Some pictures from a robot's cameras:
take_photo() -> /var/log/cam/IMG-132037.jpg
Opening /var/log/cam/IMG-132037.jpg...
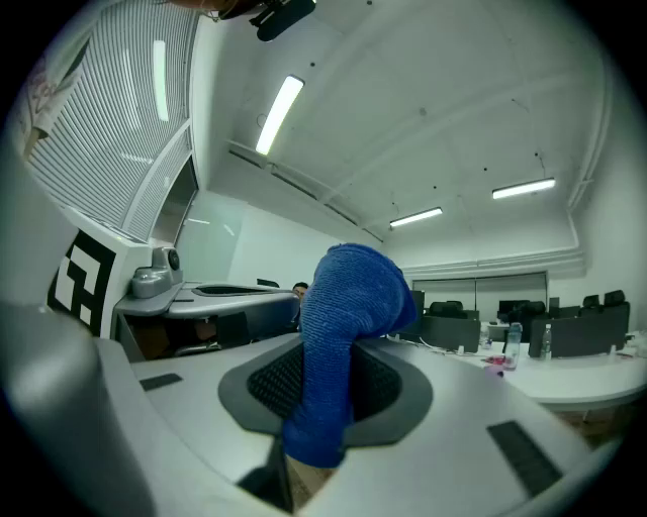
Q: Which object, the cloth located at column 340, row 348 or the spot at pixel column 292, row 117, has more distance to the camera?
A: spot at pixel column 292, row 117
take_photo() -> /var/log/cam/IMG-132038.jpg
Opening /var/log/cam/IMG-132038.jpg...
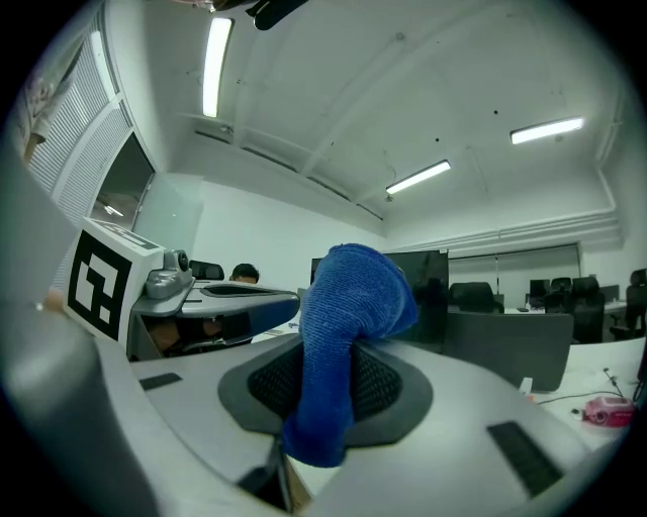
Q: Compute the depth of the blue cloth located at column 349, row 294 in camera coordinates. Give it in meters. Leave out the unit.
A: 0.10
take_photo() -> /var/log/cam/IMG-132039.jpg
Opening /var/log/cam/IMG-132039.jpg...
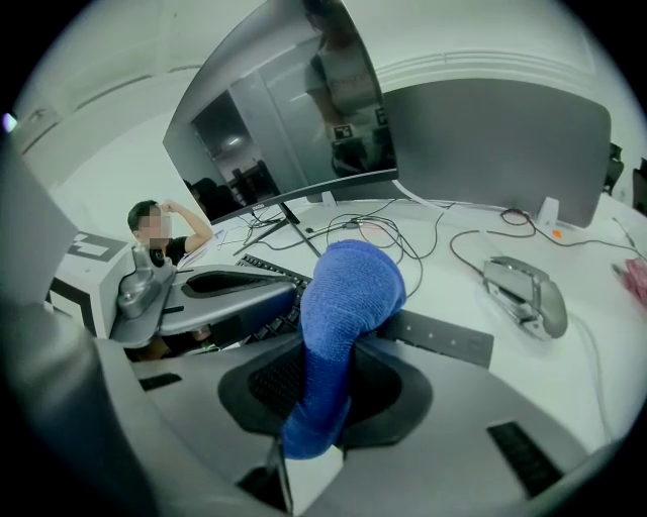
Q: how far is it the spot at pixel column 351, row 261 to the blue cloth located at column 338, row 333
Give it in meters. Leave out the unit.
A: 0.05
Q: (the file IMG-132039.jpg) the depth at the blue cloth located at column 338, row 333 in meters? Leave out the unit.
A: 0.08
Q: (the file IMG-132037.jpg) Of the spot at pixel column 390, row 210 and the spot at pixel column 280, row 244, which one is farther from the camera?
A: spot at pixel column 390, row 210
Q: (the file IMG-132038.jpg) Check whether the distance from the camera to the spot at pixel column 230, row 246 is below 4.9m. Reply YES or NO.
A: YES
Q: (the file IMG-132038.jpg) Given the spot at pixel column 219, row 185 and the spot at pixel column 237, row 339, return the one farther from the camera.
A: spot at pixel column 219, row 185
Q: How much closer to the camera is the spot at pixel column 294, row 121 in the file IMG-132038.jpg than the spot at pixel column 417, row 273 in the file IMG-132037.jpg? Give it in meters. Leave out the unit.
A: 1.95
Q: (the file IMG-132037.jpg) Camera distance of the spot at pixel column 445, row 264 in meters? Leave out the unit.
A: 3.21
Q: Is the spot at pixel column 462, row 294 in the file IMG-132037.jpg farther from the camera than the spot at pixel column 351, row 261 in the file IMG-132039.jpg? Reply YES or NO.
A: YES
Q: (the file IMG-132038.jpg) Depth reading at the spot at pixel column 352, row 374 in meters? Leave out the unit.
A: 0.09
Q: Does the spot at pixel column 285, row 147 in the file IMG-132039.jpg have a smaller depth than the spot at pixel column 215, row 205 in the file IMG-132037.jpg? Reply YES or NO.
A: YES
